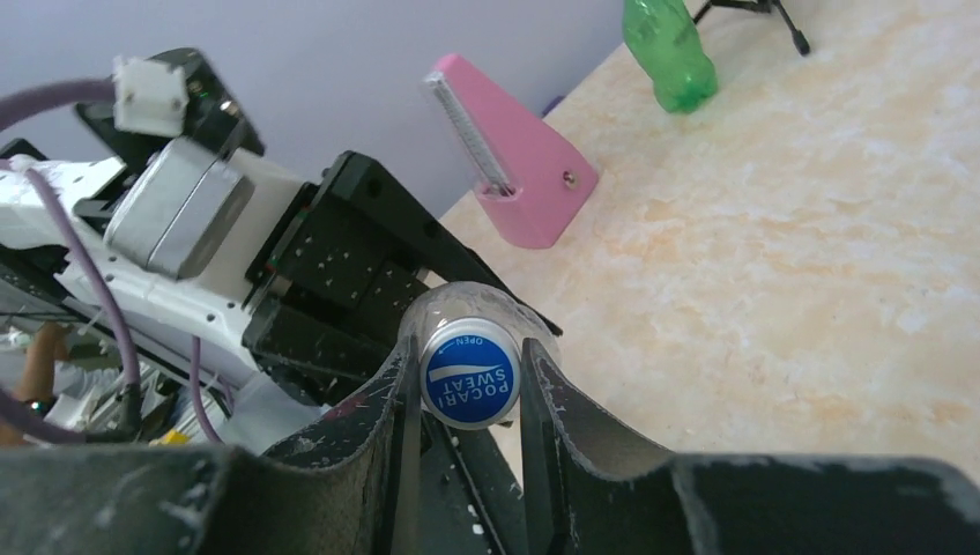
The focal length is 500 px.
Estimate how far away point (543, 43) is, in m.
0.75
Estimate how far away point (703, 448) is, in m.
0.30
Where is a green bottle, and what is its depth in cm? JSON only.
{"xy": [661, 39], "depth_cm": 46.7}
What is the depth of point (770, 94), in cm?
46.4
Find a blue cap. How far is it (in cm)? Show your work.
Location: (470, 363)
Edges: (470, 318), (470, 429)
Size in pixels = 429 - 318 = 111 px
Actual size ~ 3.0 cm
Depth = focal length * actual size / size in pixels = 500 * 3.0 / 111 = 13.5 cm
